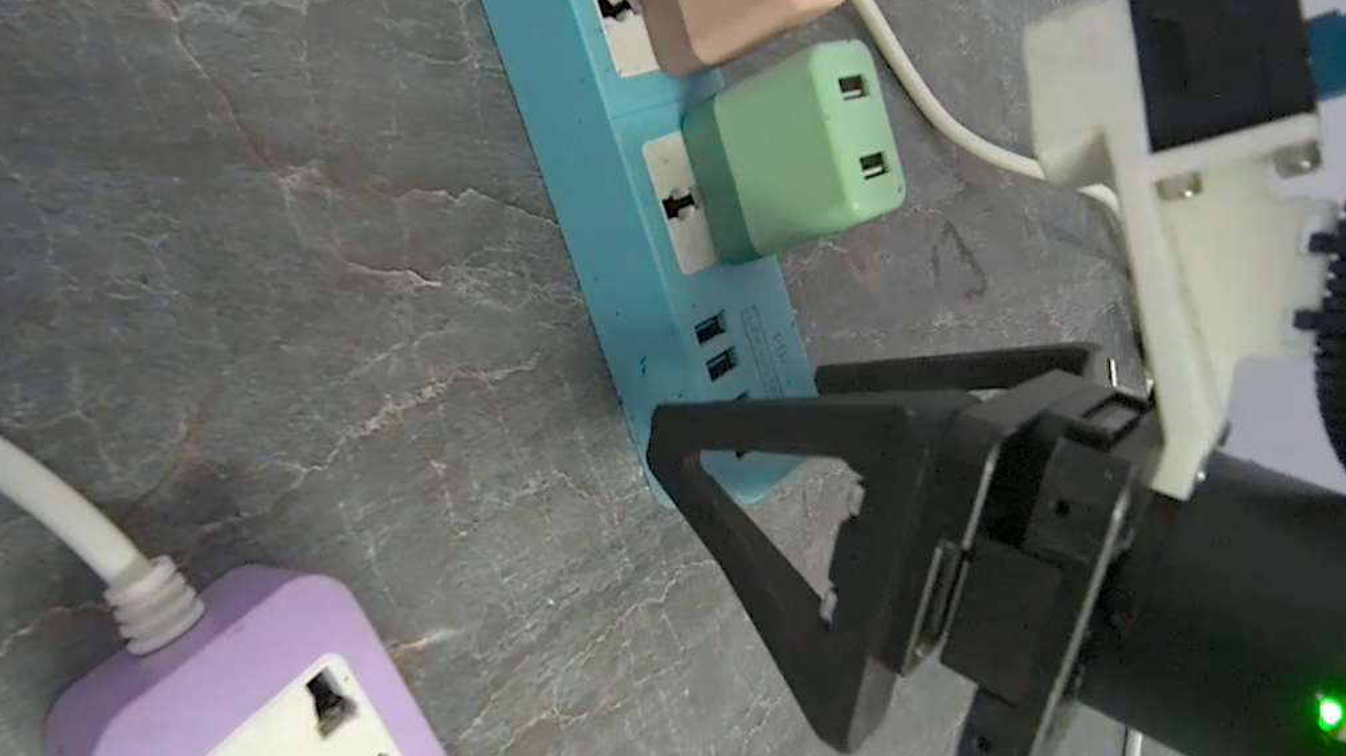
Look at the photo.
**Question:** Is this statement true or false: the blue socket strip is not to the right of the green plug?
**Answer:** true

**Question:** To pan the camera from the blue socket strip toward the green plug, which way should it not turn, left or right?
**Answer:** left

